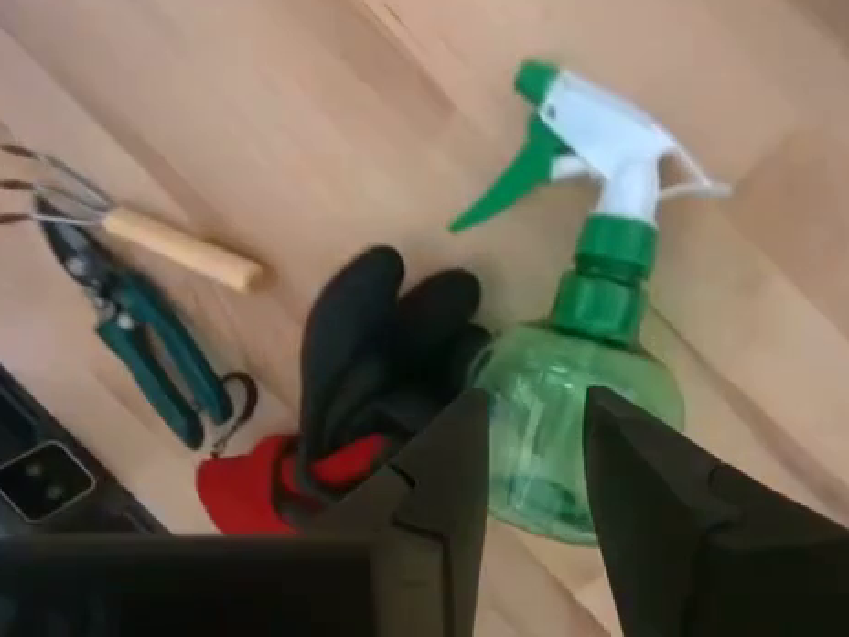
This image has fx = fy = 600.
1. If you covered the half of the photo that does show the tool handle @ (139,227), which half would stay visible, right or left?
right
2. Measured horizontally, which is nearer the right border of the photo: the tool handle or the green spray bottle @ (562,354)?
the green spray bottle
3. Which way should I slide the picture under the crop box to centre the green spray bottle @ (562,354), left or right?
left
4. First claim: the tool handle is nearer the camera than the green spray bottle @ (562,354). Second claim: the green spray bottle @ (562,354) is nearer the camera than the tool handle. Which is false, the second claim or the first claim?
the first claim
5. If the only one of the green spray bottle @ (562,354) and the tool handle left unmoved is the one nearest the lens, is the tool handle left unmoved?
no
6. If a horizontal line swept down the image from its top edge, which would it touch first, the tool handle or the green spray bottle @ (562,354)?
the tool handle
